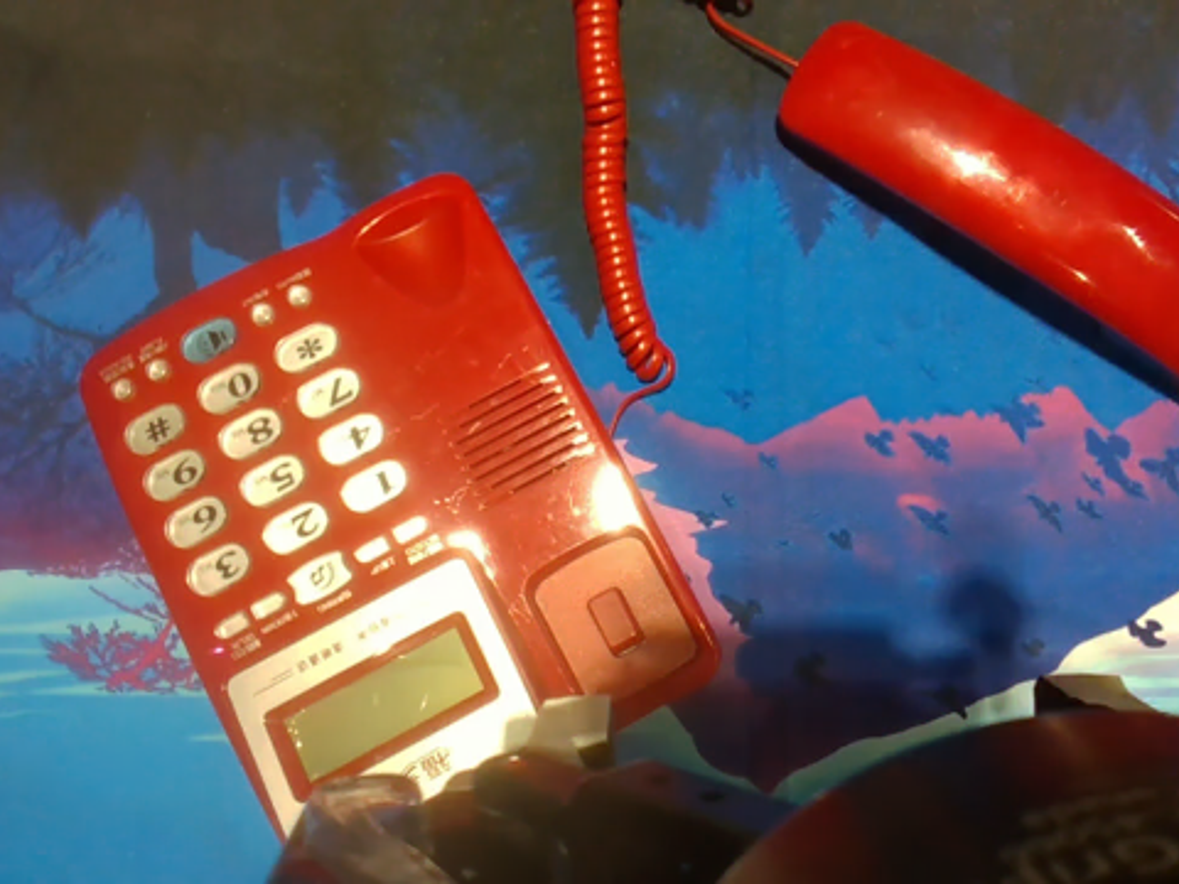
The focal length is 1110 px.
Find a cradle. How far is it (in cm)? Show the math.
Location: (556, 502)
Edge pixels: (178, 624), (595, 416)
Apparent size = √((595 - 178)² + (624 - 416)²) = 466 px
True size ≈ 16.1 cm
Distance = focal length × true size / apparent size = 1110 × 16.1 / 466 = 38.3 cm
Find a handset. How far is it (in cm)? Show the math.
Location: (1040, 202)
Edge pixels: (987, 280), (1077, 140)
Apparent size = √((1077 - 987)² + (280 - 140)²) = 166 px
True size ≈ 6.0 cm
Distance = focal length × true size / apparent size = 1110 × 6.0 / 166 = 40.1 cm
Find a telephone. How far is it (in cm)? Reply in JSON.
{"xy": [352, 492], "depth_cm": 38.2}
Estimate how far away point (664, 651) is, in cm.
38.1
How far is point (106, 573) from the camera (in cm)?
42.7
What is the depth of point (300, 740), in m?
0.373
